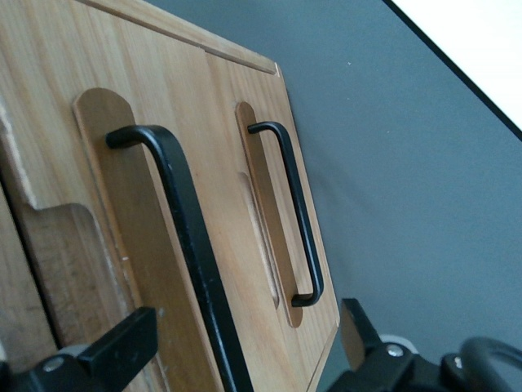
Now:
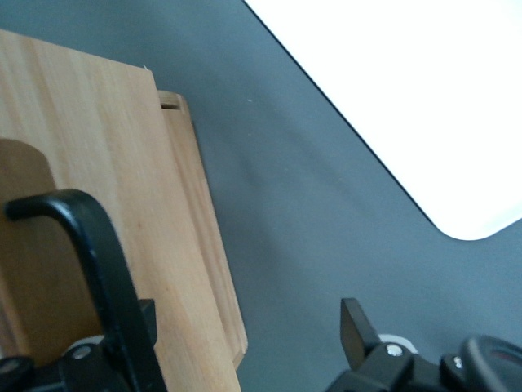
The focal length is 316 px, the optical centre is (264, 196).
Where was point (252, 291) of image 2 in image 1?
[344, 261]
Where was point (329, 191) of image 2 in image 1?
[436, 151]
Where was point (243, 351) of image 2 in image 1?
[335, 323]
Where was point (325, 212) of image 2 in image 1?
[431, 174]
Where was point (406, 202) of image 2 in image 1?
out of view
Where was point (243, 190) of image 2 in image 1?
[338, 156]
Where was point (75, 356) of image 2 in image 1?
on the gripper
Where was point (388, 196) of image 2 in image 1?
[507, 152]
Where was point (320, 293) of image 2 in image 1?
[422, 262]
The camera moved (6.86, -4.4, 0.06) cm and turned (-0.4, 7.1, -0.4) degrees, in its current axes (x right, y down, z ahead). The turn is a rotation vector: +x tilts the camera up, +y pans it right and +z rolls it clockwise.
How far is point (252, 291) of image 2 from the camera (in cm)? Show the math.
In image 1: (344, 261)
Lens distortion: small
Corrected for the turn = (344, 261) rotated by (0.4, -7.1, 0.4) degrees = (303, 258)
Parallax in x = 303 - 252 = 51 px
Pixels from centre = 303 - 264 = 39 px
Depth = (focal length * move right - pixels from centre * move ahead) / parallax = (316 * 6.86 - 39 * 0.06) / 51 = (2167.76 - 2.34) / 51 = 2165.42 / 51 = 42.5 cm
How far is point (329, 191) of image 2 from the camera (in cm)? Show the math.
In image 1: (436, 151)
Lens distortion: small
Corrected for the turn = (436, 151) rotated by (0.4, -7.1, 0.4) degrees = (389, 152)
Parallax in x = 389 - 329 = 60 px
Pixels from centre = 389 - 264 = 125 px
Depth = (focal length * move right - pixels from centre * move ahead) / parallax = (316 * 6.86 - 125 * 0.06) / 60 = (2167.76 - 7.5) / 60 = 2160.26 / 60 = 36.0 cm
